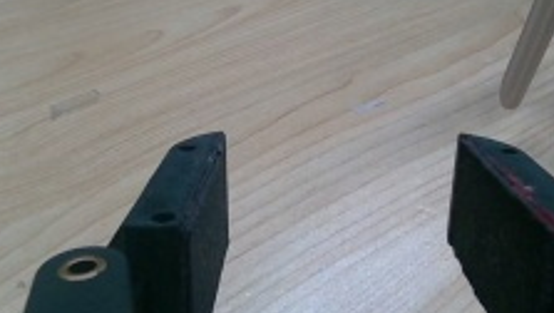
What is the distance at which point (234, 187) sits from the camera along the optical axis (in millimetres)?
195

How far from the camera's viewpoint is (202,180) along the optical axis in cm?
8.7

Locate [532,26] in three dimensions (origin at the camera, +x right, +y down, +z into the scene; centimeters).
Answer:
(8.9, -4.5, 18.4)

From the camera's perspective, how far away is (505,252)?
82mm

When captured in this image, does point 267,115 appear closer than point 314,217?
No

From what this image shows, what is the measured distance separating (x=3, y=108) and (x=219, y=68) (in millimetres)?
94

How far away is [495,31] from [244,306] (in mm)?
218

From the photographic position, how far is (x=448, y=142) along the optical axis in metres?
0.218

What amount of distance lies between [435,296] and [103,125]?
0.470 feet

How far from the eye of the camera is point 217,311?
0.156 metres

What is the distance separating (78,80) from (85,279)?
196mm

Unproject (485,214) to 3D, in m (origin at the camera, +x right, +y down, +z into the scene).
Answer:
(0.035, 0.010, 0.089)

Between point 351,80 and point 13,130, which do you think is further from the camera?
point 351,80

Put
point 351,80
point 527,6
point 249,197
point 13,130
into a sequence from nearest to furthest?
point 249,197 → point 13,130 → point 351,80 → point 527,6

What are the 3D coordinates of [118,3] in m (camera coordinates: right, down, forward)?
(-0.090, -0.087, 0.305)

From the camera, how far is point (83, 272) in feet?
0.233

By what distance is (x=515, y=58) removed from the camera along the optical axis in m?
0.194

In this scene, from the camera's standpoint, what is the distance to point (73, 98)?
235mm

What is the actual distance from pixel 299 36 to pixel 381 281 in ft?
0.510

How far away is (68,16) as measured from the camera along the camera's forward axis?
0.956 feet

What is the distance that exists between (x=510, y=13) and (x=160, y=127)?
216 millimetres

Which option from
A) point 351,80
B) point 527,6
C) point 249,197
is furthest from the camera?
point 527,6

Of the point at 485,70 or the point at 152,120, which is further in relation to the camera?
the point at 485,70
